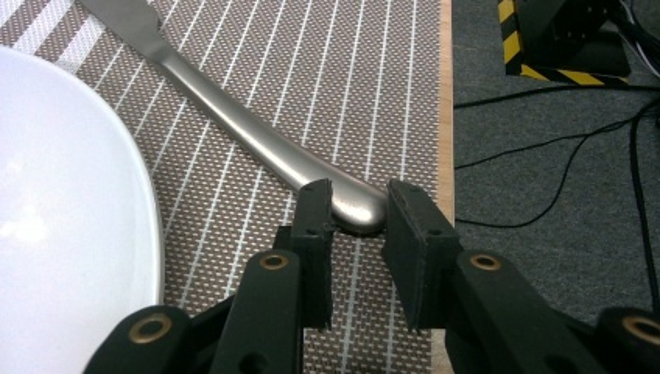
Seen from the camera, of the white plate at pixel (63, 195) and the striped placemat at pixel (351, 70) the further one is the striped placemat.
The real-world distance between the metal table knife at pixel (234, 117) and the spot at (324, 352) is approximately 0.084 m.
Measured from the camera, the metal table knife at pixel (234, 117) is 0.122 m away.
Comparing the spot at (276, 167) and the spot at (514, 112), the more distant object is the spot at (514, 112).
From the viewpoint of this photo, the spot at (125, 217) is 0.100 m away.
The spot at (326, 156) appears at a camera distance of 0.128 m.
